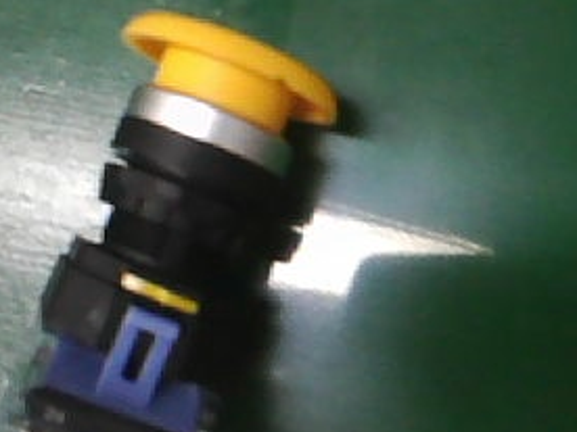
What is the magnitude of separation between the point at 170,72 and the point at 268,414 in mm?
64

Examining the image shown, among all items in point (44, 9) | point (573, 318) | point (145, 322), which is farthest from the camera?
point (44, 9)

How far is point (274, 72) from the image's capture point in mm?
167

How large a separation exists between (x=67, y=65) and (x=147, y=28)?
3.5 centimetres

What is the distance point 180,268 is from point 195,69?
3.2 centimetres

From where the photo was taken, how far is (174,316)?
0.160m

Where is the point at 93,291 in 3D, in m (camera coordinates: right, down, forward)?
(-0.030, 0.011, 0.158)

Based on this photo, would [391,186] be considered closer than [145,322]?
No

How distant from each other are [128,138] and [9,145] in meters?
0.045

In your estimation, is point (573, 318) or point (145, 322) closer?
point (145, 322)

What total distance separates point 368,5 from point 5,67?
7.3cm

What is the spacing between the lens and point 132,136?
164 mm

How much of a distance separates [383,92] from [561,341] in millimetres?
52

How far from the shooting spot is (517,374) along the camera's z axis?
18.0cm

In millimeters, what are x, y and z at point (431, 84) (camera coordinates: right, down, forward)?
(26, -24, 186)

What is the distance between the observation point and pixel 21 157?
0.198m

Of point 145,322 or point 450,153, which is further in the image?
point 450,153

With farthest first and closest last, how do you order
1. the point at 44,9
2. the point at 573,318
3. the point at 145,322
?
the point at 44,9
the point at 573,318
the point at 145,322

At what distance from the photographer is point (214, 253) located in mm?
166

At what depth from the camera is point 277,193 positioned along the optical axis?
7.20 inches

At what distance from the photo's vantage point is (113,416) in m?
0.153

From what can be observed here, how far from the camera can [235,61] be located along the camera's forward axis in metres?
0.165

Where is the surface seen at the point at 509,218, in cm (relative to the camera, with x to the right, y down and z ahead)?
(3.8, 0.0, 18.2)
